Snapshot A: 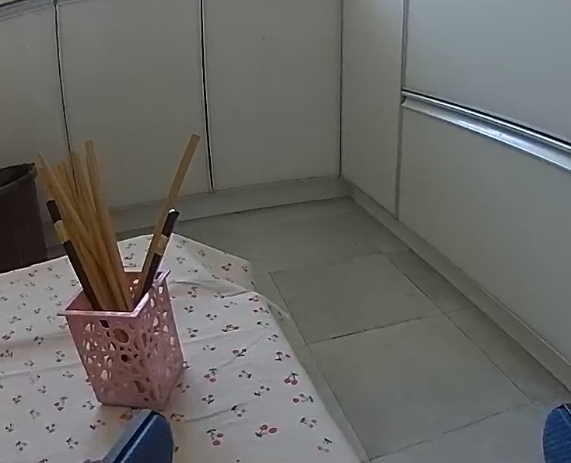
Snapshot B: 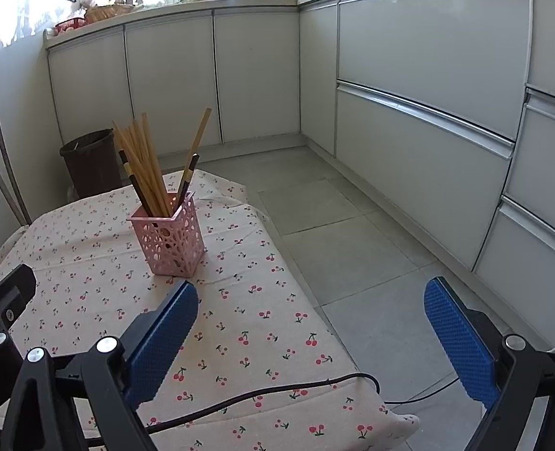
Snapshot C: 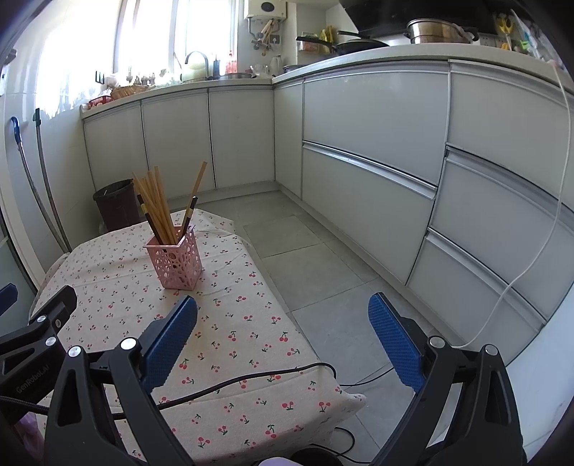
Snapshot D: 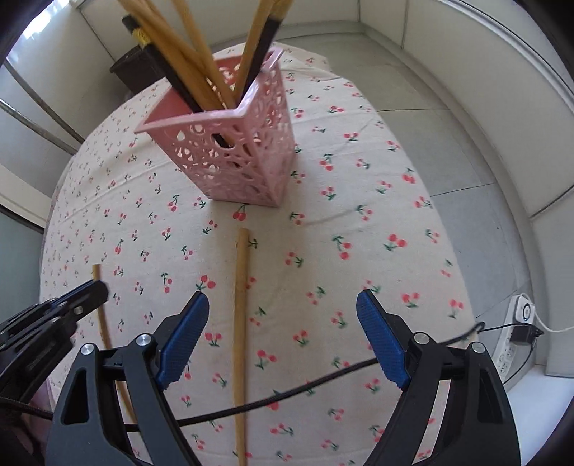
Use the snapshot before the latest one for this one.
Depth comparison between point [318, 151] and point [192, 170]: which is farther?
Point [192, 170].
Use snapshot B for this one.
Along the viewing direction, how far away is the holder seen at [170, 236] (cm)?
About 36.3 centimetres.
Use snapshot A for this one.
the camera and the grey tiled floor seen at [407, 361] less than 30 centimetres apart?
No.
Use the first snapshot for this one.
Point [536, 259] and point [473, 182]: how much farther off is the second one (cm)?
About 14.5 centimetres.
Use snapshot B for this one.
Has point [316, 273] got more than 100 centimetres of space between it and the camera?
No.
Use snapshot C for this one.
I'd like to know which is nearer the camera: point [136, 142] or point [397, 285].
Point [397, 285].
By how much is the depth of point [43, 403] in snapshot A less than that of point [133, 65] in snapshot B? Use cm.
62.6 centimetres.
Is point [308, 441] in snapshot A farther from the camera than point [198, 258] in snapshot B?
No.
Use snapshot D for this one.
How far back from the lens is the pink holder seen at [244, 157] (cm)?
About 11.9 centimetres.
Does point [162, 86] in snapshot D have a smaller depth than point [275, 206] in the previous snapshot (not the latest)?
Yes.
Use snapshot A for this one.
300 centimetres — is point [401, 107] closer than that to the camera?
Yes.
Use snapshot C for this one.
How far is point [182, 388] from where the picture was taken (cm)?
About 21.7 centimetres.
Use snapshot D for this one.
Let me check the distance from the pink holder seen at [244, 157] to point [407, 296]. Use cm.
About 14.5 centimetres.
